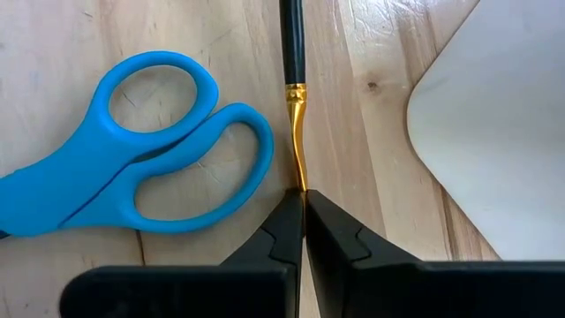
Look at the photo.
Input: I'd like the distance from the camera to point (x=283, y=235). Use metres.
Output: 0.071m
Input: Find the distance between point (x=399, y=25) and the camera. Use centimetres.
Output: 13.3cm
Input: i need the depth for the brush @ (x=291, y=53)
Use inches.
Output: 4.0in
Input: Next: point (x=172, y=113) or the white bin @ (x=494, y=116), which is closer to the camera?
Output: Point (x=172, y=113)
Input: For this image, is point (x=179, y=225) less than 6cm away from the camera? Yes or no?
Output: No
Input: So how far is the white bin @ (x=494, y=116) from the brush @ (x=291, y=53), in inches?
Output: 4.8in
